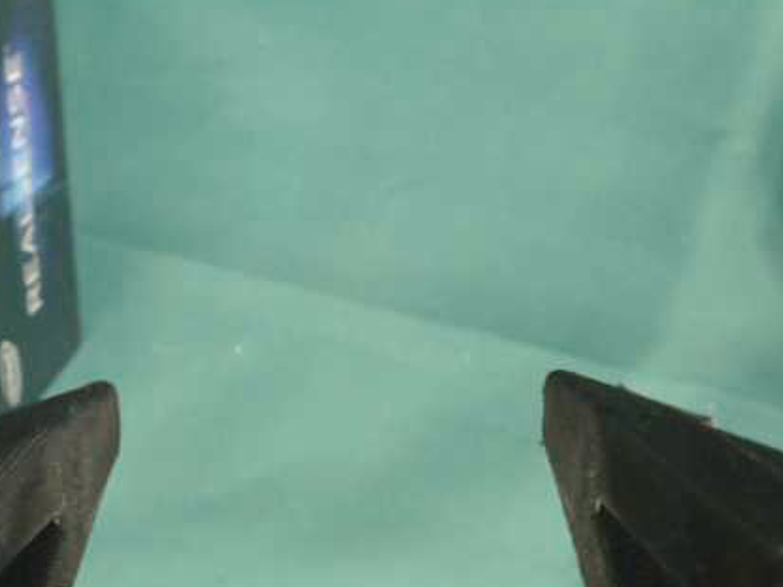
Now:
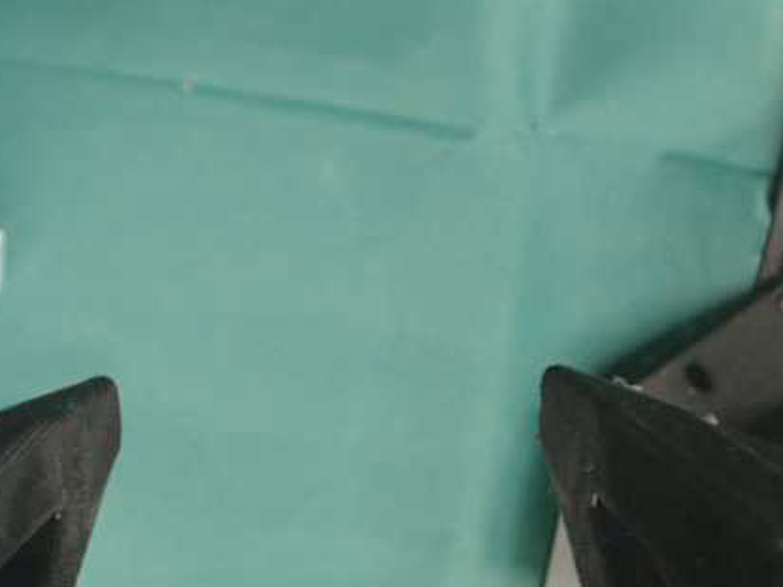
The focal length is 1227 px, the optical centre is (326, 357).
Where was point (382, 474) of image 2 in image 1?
[656, 52]
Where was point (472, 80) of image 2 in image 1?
out of view
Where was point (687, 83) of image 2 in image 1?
out of view
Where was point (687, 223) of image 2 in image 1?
out of view
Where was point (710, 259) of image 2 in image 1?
out of view
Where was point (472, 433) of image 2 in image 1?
[768, 8]
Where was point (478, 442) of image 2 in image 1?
[773, 21]
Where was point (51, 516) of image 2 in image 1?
on the gripper
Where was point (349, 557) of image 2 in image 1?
[601, 155]
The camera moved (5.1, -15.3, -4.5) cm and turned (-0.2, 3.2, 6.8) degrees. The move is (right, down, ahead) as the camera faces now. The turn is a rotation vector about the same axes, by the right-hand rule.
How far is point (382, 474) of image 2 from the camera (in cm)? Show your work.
In image 1: (656, 52)
Lens distortion: small
Without the rotation = (656, 52) rotated by (0.2, -3.2, -6.8) degrees = (546, 19)
Parallax in y = 19 - 474 = -455 px
Pixels from centre = 19 - 357 = -338 px
Depth = (focal length × move down - pixels from centre × move ahead) / parallax = (1227 × (-15.3) - (-338) × (-4.5)) / (-455) = (-18773.1 - 1521) / (-455) = -20294.1 / (-455) = 44.6 cm
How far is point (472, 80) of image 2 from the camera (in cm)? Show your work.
In image 1: out of view, so can't triangulate
Depth by eye ≈ 39.1 cm
